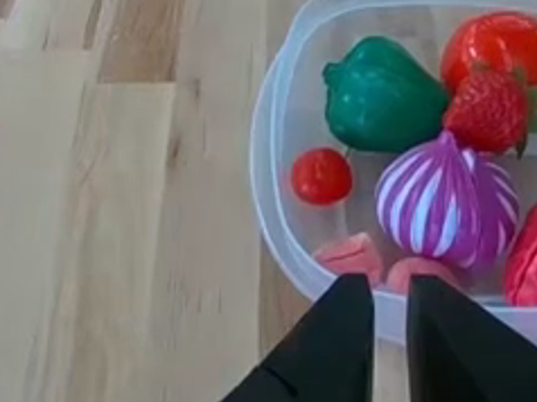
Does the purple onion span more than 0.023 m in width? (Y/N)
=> Y.
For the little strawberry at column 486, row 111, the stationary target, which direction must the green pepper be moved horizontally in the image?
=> Right.
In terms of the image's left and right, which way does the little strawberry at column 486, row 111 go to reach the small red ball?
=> Left.
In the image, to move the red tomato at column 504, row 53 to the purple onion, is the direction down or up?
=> Down.
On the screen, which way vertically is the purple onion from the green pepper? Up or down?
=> Down.
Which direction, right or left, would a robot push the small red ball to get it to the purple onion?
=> Right.
